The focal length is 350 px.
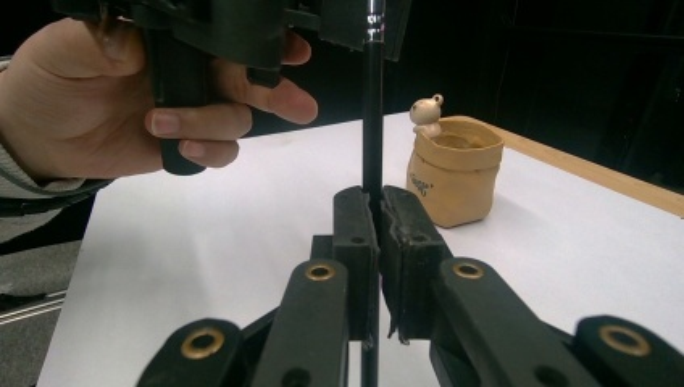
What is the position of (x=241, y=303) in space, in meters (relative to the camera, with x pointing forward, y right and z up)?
(0.238, -0.068, -0.076)

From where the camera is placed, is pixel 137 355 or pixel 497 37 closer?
pixel 137 355

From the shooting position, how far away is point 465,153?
0.276 meters

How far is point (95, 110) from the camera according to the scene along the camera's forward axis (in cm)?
18.0

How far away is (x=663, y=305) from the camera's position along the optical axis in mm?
234

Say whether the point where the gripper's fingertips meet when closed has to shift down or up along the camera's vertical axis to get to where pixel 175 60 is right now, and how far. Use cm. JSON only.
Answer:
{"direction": "up", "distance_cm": 7.2}

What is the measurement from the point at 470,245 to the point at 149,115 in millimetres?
249

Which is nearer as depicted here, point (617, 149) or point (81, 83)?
point (81, 83)

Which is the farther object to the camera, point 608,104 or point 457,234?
point 608,104

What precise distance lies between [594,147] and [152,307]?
1598 mm

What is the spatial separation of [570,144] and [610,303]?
139.2 centimetres

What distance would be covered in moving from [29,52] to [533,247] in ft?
1.127

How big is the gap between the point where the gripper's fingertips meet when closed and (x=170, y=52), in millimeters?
132

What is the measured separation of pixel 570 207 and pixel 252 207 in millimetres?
314

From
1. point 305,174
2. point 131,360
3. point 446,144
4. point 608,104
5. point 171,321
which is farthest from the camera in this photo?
point 608,104

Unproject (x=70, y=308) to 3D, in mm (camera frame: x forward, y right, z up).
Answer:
(236, -184, -79)

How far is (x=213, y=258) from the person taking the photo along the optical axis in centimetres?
28.0

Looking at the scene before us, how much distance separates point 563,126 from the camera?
1.373 m

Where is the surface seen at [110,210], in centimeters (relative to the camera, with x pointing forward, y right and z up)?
(34.5, -22.8, -1.7)

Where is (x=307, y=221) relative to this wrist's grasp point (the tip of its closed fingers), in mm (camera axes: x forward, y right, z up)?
(213, -40, -20)

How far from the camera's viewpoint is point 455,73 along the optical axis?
134.3 centimetres

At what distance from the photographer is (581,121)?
1.337 meters

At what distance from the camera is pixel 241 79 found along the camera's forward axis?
190 mm

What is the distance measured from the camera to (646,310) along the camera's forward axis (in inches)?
9.07

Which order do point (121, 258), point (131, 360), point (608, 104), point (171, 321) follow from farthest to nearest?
1. point (608, 104)
2. point (121, 258)
3. point (171, 321)
4. point (131, 360)

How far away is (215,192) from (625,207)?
0.415 meters

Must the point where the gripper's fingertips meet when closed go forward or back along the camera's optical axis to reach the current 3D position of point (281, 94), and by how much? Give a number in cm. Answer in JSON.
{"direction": "forward", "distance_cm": 7.3}
